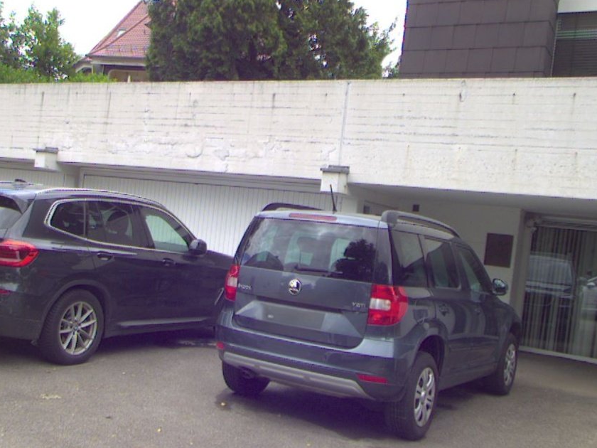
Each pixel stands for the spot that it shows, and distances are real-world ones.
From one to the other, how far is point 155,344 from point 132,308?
1.27 metres

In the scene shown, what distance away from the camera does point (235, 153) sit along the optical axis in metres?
10.2

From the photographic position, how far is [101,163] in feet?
37.3

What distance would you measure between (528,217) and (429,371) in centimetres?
622

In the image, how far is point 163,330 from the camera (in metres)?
7.67

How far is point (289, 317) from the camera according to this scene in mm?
5391

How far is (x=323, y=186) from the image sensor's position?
33.3 feet

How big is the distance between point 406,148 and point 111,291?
4224 millimetres

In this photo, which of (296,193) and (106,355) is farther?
(296,193)

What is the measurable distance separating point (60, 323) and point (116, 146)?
5530 millimetres

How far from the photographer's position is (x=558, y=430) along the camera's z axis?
6290 millimetres

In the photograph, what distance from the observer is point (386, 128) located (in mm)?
9230

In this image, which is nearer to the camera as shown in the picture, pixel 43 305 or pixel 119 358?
pixel 43 305

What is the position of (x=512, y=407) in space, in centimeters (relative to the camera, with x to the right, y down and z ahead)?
(208, 174, 704)

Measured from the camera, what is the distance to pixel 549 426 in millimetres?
6458

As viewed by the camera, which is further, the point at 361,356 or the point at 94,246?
the point at 94,246

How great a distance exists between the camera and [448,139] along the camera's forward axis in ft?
29.1

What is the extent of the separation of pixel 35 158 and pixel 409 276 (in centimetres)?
874

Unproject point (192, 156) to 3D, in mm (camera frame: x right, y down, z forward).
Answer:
(-1615, -976, 10588)

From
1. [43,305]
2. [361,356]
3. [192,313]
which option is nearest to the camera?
[361,356]

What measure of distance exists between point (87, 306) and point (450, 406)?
362 cm

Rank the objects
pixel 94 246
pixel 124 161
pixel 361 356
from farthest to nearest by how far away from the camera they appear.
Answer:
1. pixel 124 161
2. pixel 94 246
3. pixel 361 356

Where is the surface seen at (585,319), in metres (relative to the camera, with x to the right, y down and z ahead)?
(4.25, 1.38, 10.86)
